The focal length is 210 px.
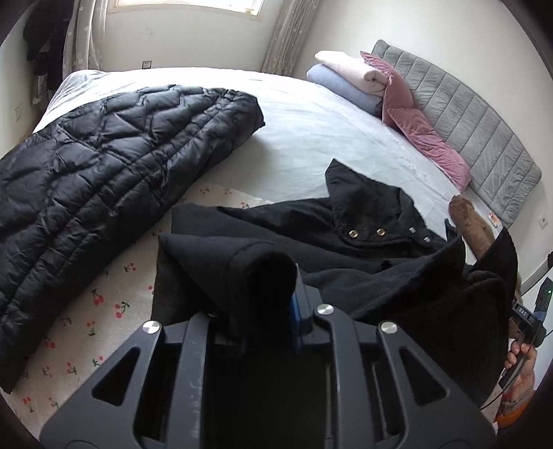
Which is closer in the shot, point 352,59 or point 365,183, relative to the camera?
point 365,183

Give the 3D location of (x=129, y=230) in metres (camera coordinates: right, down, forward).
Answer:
(-0.122, 0.012, 0.155)

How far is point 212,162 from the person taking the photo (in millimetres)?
257

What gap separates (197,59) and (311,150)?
1646 millimetres

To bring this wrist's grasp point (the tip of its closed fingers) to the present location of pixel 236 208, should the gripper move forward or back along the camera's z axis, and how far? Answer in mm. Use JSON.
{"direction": "forward", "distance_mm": 102}

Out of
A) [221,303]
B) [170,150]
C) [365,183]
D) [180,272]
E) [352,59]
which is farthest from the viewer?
[352,59]

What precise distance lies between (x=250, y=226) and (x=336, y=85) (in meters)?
1.31

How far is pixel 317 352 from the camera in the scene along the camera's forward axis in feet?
0.21

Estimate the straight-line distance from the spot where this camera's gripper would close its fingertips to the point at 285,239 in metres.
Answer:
0.08

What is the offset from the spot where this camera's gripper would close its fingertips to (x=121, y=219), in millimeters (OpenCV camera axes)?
(-123, -33, 14)

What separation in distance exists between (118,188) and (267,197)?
18.3 cm

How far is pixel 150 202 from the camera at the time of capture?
0.17 m

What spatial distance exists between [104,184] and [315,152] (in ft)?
1.21

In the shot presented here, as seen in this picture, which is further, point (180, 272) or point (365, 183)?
point (365, 183)

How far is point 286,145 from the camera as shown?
1.270ft

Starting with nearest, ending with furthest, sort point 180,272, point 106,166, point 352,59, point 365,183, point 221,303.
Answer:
point 221,303
point 180,272
point 106,166
point 365,183
point 352,59

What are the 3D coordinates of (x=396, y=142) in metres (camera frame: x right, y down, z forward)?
(0.557, -0.331, 0.767)

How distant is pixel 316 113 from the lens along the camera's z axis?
587 mm

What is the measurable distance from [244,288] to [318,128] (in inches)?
20.74

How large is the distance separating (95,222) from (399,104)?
4.689 feet

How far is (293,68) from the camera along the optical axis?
1773mm

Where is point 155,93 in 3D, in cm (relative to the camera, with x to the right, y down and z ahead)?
(-17.5, -19.0, 24.9)

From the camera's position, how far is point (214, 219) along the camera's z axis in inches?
7.70

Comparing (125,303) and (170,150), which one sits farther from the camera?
(170,150)

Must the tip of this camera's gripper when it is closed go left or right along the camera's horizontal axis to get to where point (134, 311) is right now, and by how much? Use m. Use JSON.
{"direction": "left", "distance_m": 0.104}

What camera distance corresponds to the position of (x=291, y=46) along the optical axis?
61.55 inches

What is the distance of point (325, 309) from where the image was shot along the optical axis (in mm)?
77
